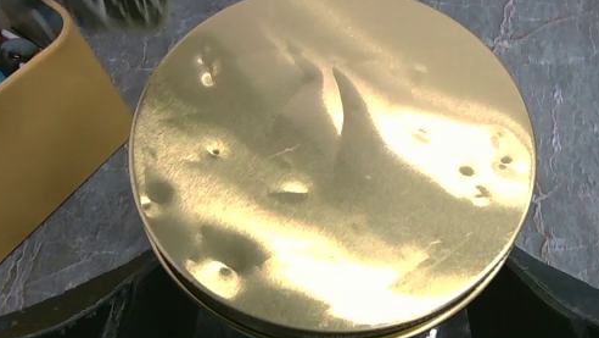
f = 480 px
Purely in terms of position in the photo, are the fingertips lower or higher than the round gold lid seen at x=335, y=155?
lower
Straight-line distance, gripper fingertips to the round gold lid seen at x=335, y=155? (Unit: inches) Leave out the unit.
2.4
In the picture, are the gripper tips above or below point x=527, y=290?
above
